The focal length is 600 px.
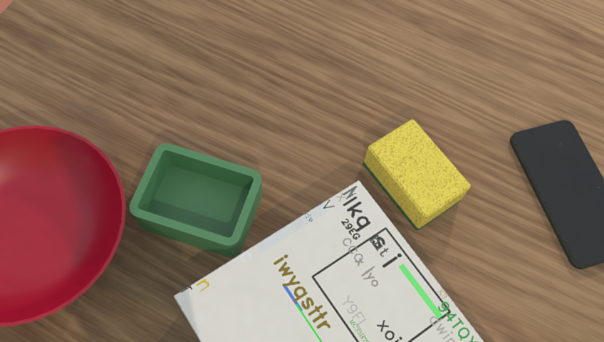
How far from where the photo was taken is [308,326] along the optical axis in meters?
0.484

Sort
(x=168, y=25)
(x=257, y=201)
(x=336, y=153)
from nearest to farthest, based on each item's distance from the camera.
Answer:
(x=257, y=201) → (x=336, y=153) → (x=168, y=25)

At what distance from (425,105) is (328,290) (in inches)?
9.68

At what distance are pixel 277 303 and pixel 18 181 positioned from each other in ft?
0.922

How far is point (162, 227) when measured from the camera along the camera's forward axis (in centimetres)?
53.9

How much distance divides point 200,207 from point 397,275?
0.198 meters

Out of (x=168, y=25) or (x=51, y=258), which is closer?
(x=51, y=258)

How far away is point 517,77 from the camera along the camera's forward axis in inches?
26.03

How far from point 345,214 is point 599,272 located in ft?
0.836

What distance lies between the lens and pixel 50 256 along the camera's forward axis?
1.798 ft

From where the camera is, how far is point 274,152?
0.608 m

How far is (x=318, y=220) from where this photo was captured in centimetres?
52.3

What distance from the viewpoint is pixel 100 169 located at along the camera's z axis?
558 millimetres

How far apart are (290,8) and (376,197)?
24.6 cm

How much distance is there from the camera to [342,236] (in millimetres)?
518

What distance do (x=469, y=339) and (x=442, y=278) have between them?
0.084m

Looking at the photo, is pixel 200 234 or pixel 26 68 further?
pixel 26 68

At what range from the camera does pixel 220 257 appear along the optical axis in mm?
560

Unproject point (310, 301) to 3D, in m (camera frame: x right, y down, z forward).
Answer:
(0.007, 0.107, 0.493)

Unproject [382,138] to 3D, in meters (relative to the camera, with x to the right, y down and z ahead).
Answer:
(0.077, -0.031, 0.576)

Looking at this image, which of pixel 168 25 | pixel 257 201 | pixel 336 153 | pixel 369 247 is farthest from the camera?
pixel 168 25

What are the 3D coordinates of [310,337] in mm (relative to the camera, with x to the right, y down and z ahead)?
(7, 133, 481)
